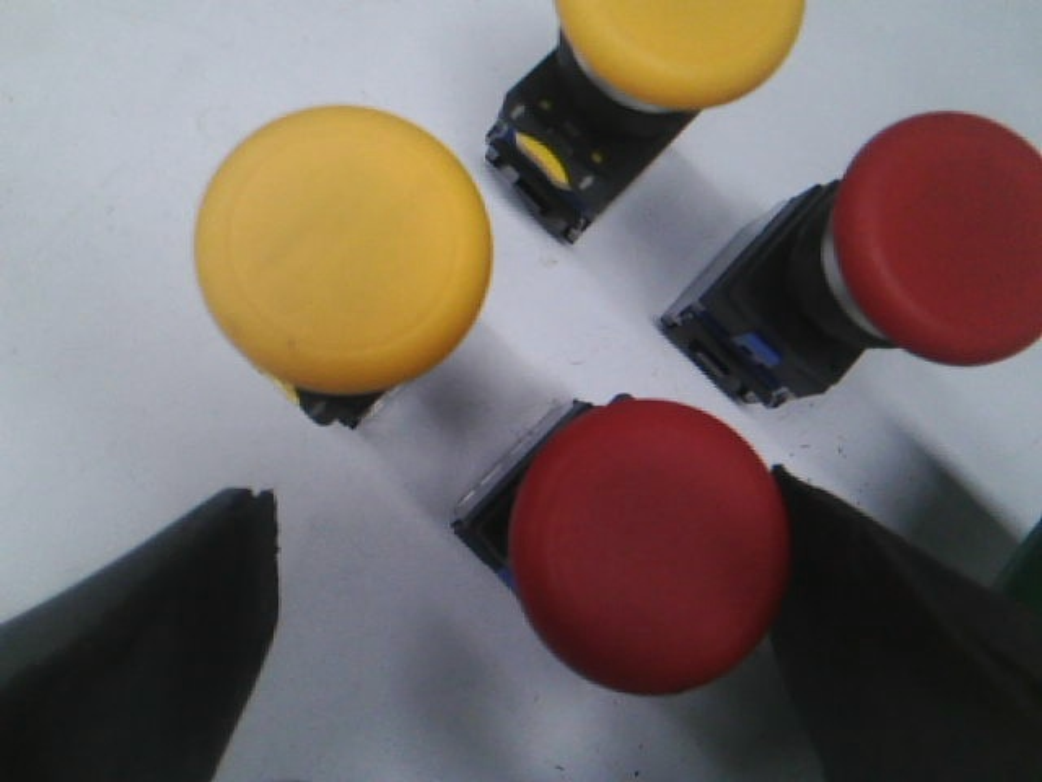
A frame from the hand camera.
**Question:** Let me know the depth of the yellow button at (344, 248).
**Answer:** 10.2 cm.

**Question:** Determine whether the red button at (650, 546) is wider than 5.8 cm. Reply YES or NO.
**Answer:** NO.

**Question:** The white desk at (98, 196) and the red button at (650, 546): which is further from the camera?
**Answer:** The white desk.

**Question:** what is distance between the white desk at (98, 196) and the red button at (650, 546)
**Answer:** 13.9 cm.

